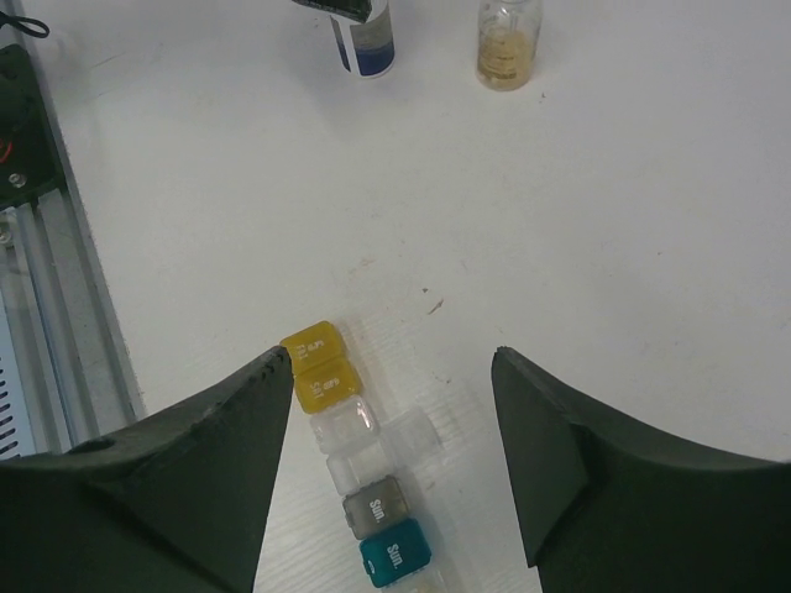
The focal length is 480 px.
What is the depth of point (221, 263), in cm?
39.8
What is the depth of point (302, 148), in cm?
42.8
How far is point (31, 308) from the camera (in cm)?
40.7
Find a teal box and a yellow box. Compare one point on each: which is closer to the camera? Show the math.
Teal box: at (397, 552), depth ≈ 29.1 cm
Yellow box: at (328, 383), depth ≈ 33.1 cm
Compare the depths: 29.1 < 33.1
Closer: teal box
